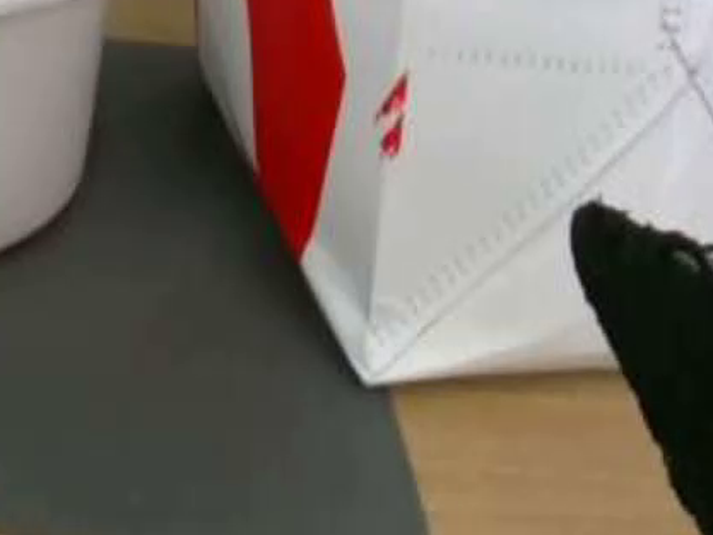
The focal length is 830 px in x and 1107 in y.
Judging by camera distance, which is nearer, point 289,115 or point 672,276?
point 672,276

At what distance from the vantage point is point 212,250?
0.362 meters

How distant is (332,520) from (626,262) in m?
0.150

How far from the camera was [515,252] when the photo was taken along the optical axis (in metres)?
0.300

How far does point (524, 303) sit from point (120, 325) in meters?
0.147

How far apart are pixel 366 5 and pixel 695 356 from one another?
16.9 cm

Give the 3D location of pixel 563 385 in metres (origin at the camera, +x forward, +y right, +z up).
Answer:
(0.333, 0.074, -0.032)

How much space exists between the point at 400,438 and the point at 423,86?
0.288 feet

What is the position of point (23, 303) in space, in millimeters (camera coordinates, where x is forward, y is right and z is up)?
(311, -131, -11)

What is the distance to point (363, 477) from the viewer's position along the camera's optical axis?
0.891 feet

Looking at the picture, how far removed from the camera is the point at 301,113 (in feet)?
0.962

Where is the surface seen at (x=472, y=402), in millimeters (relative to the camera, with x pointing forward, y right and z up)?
(311, 39, -36)

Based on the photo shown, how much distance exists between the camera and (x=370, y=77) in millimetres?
268

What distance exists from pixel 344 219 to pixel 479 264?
1.86 inches

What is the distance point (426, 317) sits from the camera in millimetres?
297

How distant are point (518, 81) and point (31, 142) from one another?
183 millimetres

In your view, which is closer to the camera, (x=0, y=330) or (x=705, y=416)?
(x=705, y=416)

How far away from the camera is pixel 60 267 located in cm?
33.4

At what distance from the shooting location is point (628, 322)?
0.124 metres

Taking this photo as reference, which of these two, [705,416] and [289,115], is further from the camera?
[289,115]

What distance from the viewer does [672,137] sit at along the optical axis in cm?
30.5
